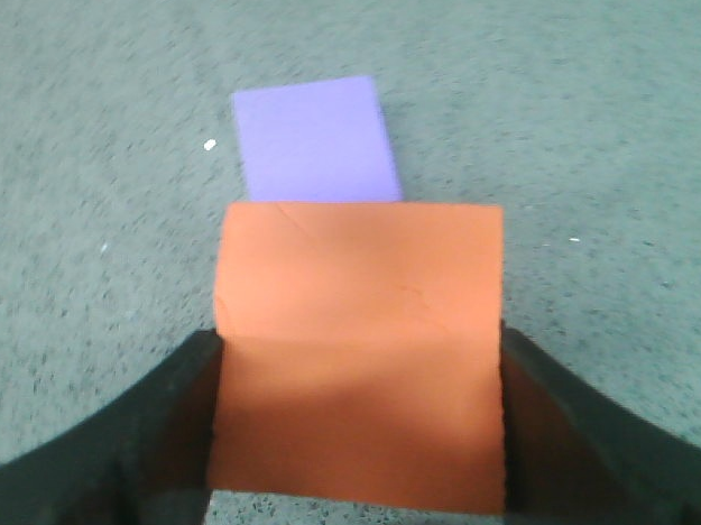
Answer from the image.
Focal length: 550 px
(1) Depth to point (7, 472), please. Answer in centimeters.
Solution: approx. 6.8 cm
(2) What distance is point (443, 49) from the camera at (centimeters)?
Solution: approx. 31.3 cm
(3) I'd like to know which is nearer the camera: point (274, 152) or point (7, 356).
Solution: point (274, 152)
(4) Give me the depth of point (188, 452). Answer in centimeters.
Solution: approx. 9.6 cm
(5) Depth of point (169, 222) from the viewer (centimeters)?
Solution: approx. 28.1 cm
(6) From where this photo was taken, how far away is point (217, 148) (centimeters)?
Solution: approx. 29.3 cm
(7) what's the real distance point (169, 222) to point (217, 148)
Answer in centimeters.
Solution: approx. 4.7 cm
